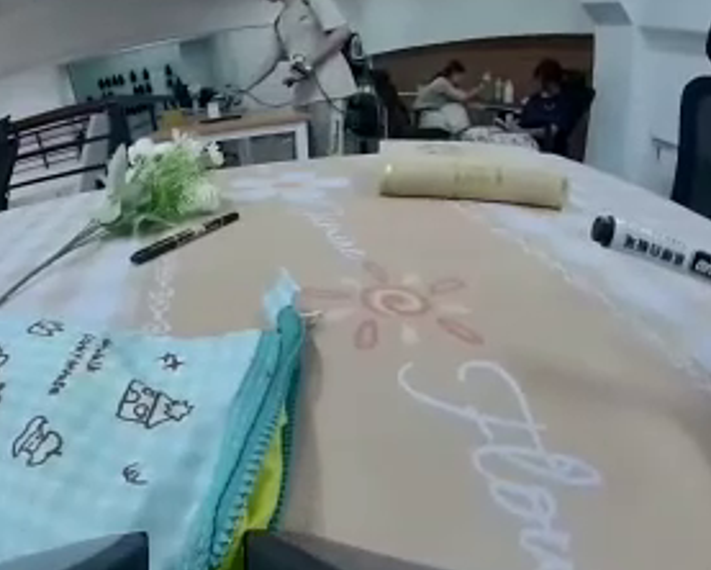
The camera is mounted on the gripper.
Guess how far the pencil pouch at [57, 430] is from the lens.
10.9 cm

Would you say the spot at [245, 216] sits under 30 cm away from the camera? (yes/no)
no

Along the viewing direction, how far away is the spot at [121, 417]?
12.2 cm

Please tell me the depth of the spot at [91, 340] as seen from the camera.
15.1 cm

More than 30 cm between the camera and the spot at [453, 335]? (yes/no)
no

